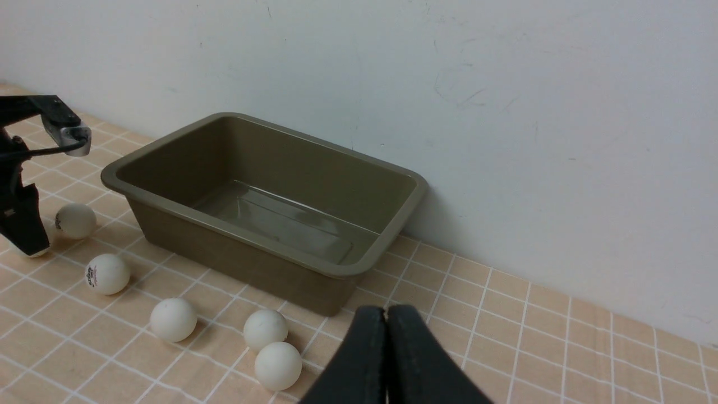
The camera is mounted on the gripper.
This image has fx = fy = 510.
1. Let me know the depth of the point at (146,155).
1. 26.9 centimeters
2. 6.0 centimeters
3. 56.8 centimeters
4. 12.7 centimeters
3
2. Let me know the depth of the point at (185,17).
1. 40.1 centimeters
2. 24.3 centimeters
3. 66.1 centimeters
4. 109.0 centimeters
3
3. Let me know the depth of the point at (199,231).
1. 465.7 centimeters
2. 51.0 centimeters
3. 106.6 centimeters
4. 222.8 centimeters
2
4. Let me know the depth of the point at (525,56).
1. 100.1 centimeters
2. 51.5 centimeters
2
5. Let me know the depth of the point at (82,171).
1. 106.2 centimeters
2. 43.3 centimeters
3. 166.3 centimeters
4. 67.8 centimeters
4
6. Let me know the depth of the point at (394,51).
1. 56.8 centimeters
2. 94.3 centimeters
1
